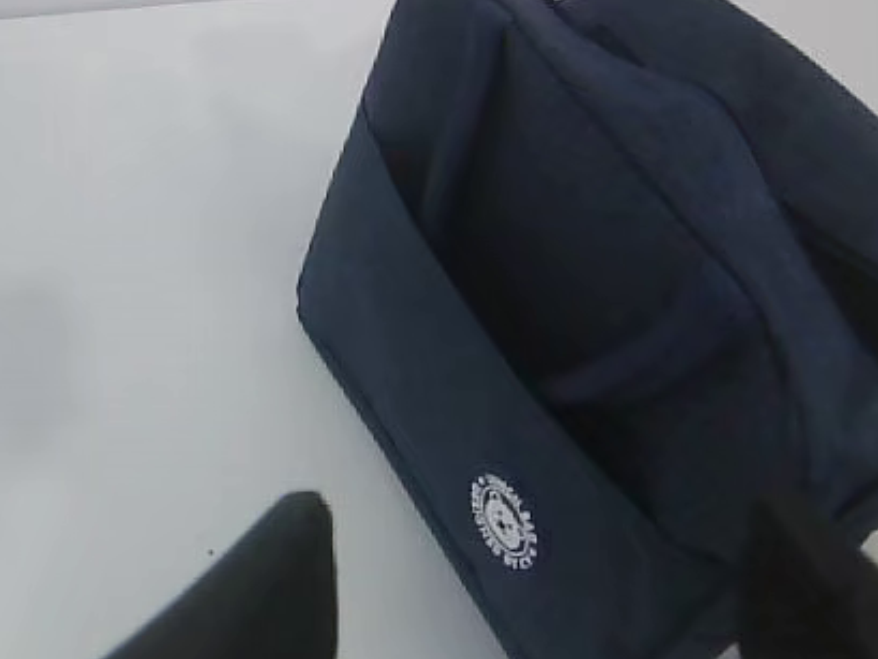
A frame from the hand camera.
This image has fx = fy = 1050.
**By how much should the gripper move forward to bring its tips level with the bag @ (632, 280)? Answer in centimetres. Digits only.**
16

